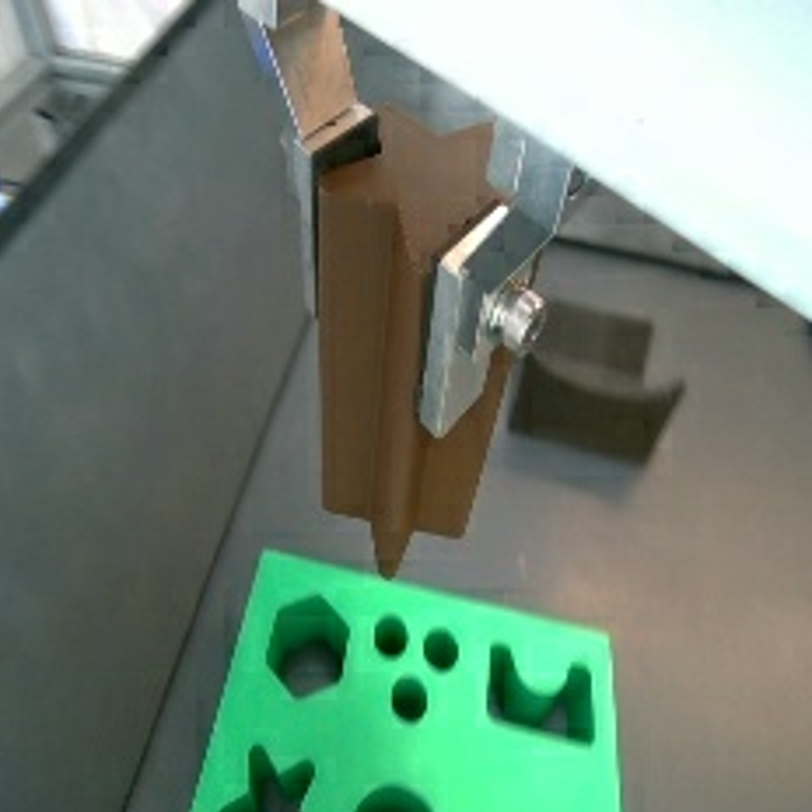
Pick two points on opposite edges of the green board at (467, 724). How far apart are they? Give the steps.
Real size ≈ 23.1 cm
Edge pixels: (218, 724), (614, 724)
Apparent size = 614 - 218 = 396 px
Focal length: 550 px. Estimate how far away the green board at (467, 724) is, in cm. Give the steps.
Distance from the camera = focal length · real size / apparent size = 550 · 23.1 / 396 = 32.1 cm
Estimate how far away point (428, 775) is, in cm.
30.6
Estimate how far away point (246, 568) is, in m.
0.424
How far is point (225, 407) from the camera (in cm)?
45.4
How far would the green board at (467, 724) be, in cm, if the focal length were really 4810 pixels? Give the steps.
Distance from the camera = focal length · real size / apparent size = 4810 · 23.1 / 396 = 280.6 cm
